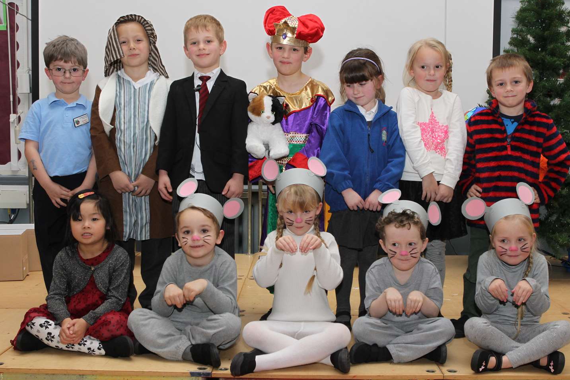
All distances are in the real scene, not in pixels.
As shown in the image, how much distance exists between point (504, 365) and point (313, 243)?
85 cm

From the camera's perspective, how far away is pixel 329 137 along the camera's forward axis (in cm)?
269

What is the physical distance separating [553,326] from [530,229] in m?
0.38

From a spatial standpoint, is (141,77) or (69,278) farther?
(141,77)

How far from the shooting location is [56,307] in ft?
7.72

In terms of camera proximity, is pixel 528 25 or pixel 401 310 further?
pixel 528 25

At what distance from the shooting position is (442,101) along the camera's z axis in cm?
277

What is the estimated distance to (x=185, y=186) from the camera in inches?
98.2

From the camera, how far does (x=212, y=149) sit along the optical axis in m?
2.76

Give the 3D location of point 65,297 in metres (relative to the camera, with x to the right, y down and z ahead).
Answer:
(-0.92, 0.45, 2.43)

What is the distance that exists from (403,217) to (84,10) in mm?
3252

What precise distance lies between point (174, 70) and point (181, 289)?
2.56m

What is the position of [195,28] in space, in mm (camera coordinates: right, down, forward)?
(-423, -762, 2727)

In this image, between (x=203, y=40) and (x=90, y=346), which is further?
(x=203, y=40)

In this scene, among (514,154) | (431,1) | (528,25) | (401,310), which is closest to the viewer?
(401,310)

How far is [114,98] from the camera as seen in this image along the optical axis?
9.26 feet

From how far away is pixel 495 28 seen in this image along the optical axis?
447cm

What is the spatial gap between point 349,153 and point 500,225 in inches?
29.8

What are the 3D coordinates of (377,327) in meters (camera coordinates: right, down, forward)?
(0.37, 0.54, 2.27)

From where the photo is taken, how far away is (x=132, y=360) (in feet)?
7.39

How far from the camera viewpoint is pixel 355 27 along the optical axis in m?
4.46

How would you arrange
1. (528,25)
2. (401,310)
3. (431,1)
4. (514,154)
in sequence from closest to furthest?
(401,310), (514,154), (528,25), (431,1)

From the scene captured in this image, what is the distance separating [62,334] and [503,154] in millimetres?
2031
